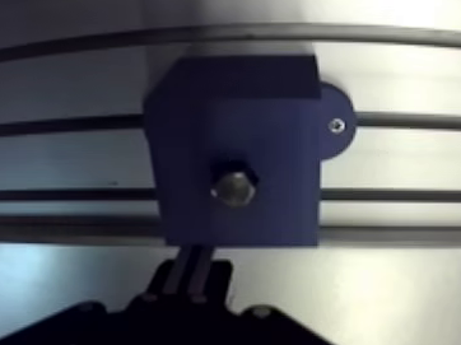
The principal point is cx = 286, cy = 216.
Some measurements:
Q1. where is the shiny bolt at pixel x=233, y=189 relative to the camera? answer as x, y, z in inches, using x right, y down, z forward.
A1. (-0.9, -0.5, 8.1)

Q2. Write the position of the small screw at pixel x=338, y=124 relative to the camera as x, y, z, in inches, using the axes x right, y down, z forward.
A2. (1.1, -2.0, 10.4)

